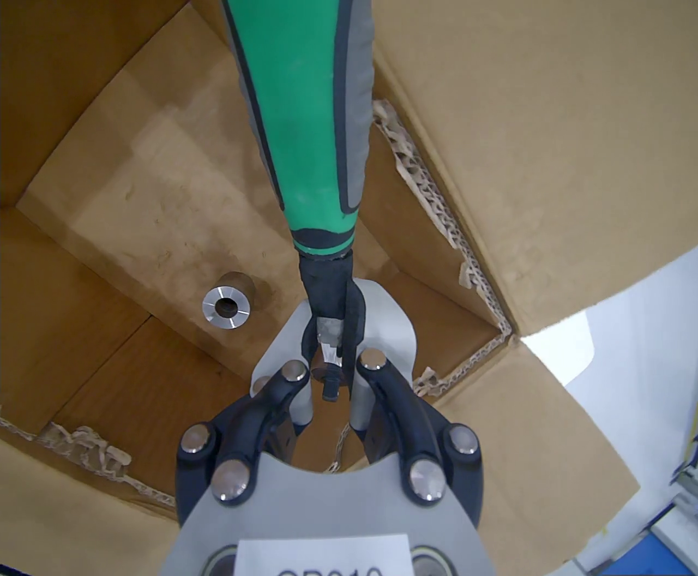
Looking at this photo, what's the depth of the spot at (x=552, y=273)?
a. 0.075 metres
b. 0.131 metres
b.
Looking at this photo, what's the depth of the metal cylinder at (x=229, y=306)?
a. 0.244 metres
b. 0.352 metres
a.
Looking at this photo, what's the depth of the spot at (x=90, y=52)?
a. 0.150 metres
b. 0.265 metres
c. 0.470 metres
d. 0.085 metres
a.
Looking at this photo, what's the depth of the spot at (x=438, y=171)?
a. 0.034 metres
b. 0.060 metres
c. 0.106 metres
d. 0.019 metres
c.
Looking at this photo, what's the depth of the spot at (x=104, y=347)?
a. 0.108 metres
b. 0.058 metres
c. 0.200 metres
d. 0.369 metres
c.
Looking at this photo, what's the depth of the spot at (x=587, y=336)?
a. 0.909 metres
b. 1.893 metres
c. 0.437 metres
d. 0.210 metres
c.
